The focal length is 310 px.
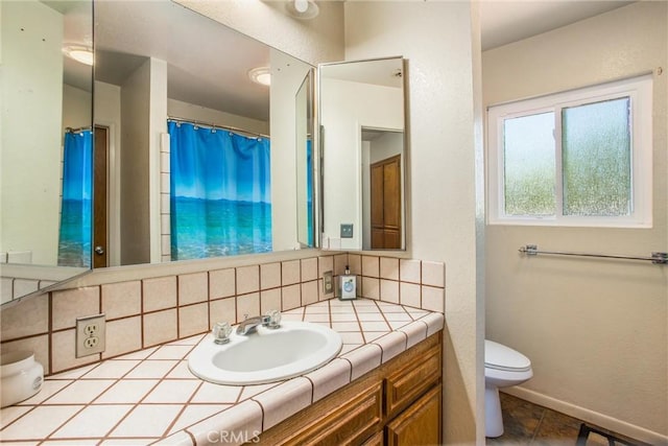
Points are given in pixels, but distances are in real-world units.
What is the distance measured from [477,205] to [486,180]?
4.00ft

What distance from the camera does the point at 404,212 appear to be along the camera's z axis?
4.70 ft

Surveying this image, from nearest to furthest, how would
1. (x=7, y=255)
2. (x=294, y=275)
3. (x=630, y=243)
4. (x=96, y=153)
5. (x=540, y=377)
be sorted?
(x=7, y=255), (x=96, y=153), (x=294, y=275), (x=630, y=243), (x=540, y=377)

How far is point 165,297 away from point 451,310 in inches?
43.0

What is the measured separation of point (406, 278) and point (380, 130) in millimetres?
711

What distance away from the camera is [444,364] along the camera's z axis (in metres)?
1.32

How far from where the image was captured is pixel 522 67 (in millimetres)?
2090

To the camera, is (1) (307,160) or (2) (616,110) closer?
(1) (307,160)

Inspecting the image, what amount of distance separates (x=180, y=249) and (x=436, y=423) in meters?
1.23

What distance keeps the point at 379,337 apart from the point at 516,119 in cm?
198

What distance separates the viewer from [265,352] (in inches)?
42.6

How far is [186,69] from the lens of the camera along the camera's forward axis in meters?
1.12

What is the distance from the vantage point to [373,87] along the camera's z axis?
1500mm

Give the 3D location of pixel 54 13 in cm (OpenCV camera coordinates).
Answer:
(-67, -50, 74)

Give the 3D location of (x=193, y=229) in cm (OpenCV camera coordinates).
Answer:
(-51, 2, 111)

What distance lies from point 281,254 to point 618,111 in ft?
6.95

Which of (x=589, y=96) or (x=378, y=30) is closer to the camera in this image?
(x=378, y=30)

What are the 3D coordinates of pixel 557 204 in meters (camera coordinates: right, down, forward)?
(1.46, -0.12, 2.02)

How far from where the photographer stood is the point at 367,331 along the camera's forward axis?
1087mm

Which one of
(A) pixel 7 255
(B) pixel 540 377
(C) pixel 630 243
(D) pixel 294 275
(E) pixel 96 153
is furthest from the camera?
(B) pixel 540 377

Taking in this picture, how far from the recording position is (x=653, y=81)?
5.41 feet

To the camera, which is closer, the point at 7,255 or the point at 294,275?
the point at 7,255

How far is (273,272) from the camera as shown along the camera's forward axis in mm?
1315
